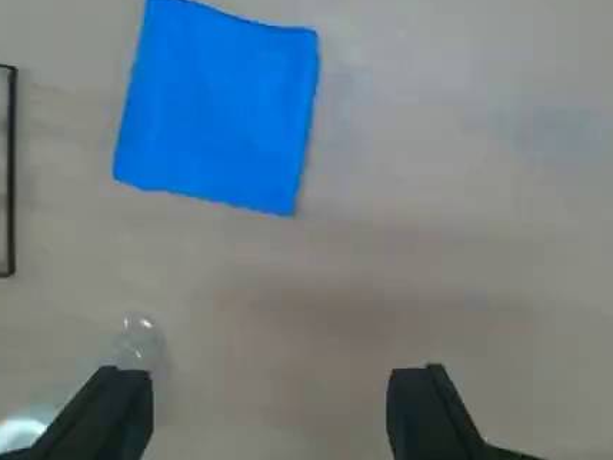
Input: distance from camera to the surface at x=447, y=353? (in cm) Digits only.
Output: 59.6
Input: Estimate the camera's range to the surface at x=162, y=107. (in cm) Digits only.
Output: 54.5
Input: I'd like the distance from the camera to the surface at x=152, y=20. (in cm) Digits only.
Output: 52.4
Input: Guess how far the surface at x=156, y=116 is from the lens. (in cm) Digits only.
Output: 54.7
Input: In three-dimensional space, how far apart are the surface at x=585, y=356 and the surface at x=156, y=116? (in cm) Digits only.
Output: 51.0
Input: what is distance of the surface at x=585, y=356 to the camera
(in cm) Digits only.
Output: 58.7
